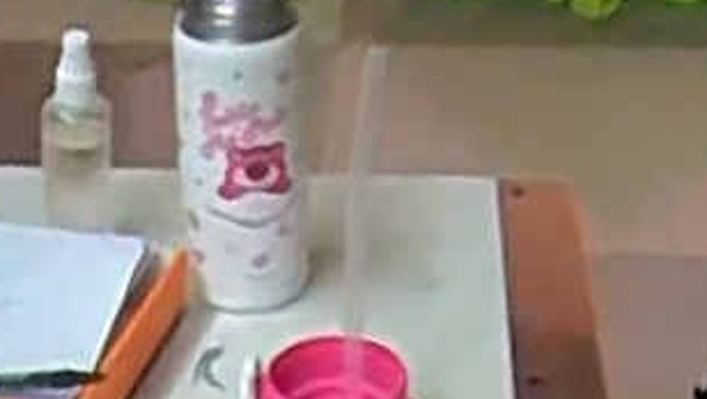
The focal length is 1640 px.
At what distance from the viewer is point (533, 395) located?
0.88 metres

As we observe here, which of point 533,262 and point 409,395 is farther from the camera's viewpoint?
point 533,262

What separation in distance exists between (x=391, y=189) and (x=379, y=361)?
194mm

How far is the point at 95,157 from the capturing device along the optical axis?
0.93 meters

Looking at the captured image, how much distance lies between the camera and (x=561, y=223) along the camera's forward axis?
40.75 inches

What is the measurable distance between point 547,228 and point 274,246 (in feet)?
0.68

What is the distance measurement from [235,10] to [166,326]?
177 millimetres

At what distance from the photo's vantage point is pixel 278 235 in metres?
0.89

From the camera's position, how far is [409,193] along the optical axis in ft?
3.21

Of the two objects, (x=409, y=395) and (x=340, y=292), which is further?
(x=340, y=292)

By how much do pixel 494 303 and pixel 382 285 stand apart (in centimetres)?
6.9

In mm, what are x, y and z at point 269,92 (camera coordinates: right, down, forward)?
(-43, -55, 850)

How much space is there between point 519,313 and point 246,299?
16.2cm

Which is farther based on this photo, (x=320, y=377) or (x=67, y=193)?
(x=67, y=193)

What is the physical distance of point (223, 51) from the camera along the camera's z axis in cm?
82.6

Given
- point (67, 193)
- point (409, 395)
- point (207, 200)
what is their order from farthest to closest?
point (67, 193)
point (207, 200)
point (409, 395)

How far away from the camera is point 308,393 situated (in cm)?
79.2

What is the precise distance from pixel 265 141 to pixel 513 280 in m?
0.20

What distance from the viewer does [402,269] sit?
92.6 cm

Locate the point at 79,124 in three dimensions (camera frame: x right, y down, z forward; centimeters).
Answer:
(-15.5, -4.2, 92.4)

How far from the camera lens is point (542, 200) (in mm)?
1028

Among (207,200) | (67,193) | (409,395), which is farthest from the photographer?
(67,193)

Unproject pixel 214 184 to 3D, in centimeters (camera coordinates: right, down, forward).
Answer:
(-7.3, -0.8, 86.1)
